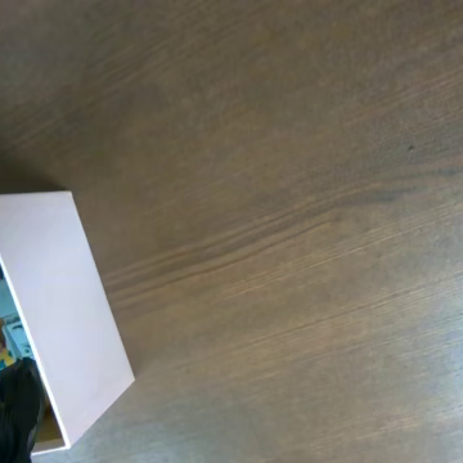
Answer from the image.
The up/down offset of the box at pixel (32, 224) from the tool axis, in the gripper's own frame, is 2.5 inches down.
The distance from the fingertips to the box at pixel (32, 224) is 11.7 inches.
